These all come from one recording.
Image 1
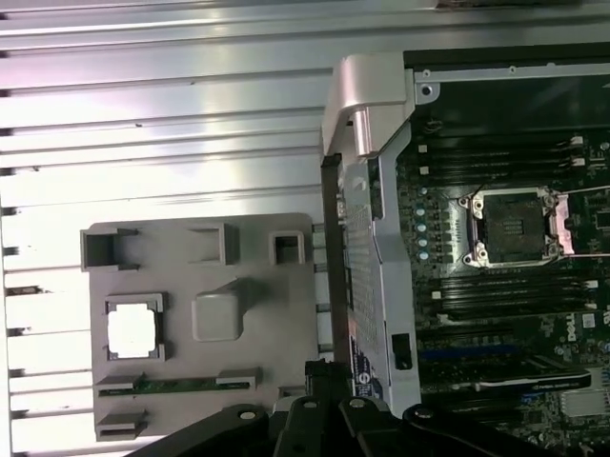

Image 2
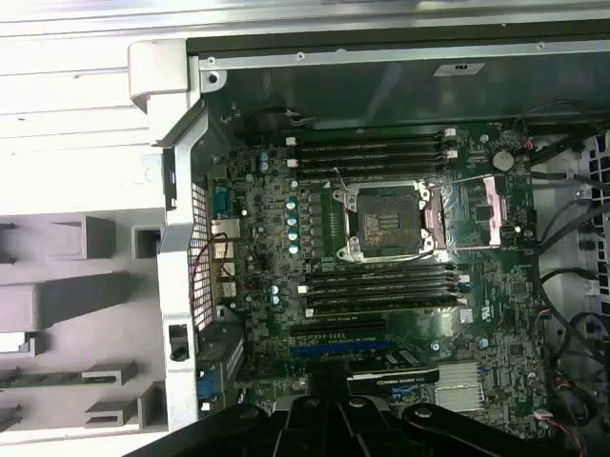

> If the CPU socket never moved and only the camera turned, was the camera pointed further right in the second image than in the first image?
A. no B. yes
B
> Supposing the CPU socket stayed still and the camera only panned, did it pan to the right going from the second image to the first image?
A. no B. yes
A
